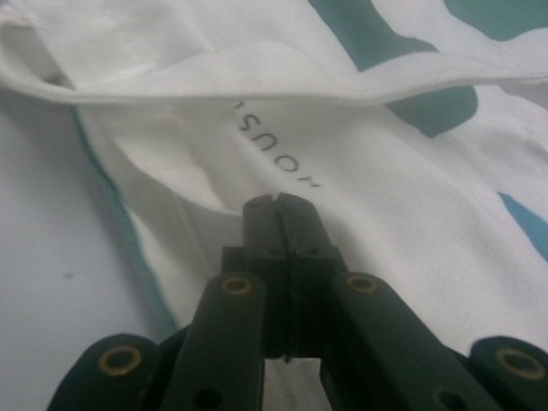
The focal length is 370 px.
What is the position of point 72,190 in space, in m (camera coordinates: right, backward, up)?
(-0.087, -0.154, 0.006)

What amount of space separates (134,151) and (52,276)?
5.8cm

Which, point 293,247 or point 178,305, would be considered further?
point 178,305

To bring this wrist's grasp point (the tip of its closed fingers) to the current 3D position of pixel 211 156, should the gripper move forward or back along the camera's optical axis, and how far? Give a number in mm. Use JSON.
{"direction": "forward", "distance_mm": 27}

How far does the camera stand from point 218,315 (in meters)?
0.062

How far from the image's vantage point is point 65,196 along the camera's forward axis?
0.498 feet

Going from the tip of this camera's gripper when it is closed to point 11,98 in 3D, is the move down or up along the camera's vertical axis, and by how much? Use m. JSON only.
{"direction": "up", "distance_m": 0.060}

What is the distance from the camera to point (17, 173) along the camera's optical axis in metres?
0.155

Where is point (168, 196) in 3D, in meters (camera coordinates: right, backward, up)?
(-0.038, -0.130, 0.003)

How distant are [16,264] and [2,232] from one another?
0.057ft

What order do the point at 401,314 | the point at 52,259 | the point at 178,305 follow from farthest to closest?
the point at 52,259, the point at 178,305, the point at 401,314

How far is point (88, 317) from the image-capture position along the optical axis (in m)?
0.131

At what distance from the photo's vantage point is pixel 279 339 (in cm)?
7.9

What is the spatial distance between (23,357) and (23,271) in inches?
1.24

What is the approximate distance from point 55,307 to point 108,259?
25mm

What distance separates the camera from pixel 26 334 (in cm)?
12.4

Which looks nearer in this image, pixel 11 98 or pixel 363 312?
pixel 363 312

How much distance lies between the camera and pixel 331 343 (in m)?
0.074

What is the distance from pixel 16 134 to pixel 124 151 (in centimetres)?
7.9

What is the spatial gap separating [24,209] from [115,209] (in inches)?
1.94

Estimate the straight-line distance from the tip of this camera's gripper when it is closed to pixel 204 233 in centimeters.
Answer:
2.7

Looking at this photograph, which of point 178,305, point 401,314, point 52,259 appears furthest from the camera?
point 52,259

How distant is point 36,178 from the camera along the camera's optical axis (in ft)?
0.508

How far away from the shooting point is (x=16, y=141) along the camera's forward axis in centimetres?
16.4

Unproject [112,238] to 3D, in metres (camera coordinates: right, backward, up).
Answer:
(-0.066, -0.147, -0.014)

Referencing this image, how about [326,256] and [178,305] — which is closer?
[326,256]

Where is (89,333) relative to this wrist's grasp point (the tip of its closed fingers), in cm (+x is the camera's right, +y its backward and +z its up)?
(-6.6, -1.6, -4.0)
